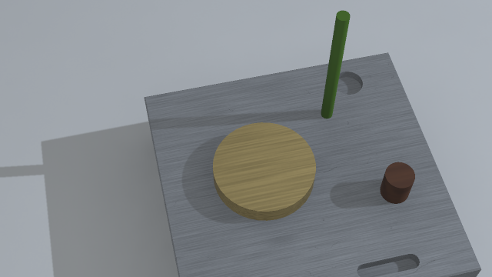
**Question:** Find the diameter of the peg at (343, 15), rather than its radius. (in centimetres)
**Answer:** 0.5

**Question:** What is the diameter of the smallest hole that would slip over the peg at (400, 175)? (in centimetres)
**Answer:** 1.1

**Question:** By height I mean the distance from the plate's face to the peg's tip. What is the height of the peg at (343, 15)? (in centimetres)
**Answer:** 5.7

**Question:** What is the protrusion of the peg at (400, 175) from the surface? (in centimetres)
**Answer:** 1.2

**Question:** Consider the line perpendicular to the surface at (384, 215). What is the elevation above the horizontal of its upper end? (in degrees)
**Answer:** 90

